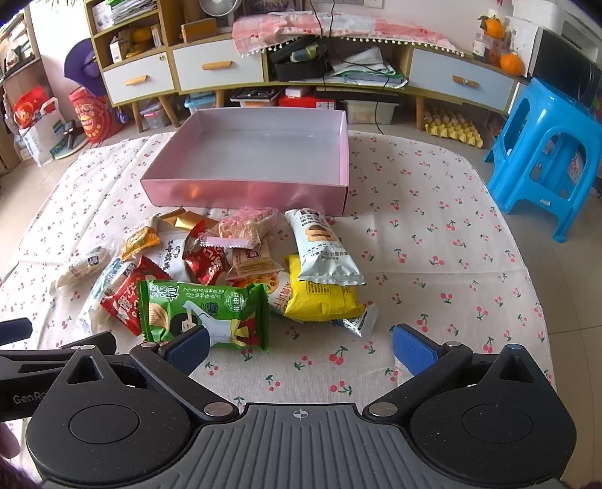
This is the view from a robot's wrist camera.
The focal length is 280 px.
Q: Distance from the point at (376, 358) to the empty pink box at (245, 191)? Round it.
A: 21 cm.
Q: What distance separates the yellow bag from the camera? Round it.
A: 21 cm.
Q: At what distance from the camera does the white biscuit pack at (324, 248) appear? Round it.
A: 21 cm.
Q: Which sits further from the lens, the point at (116, 190) or the point at (508, 363)?
A: The point at (116, 190).
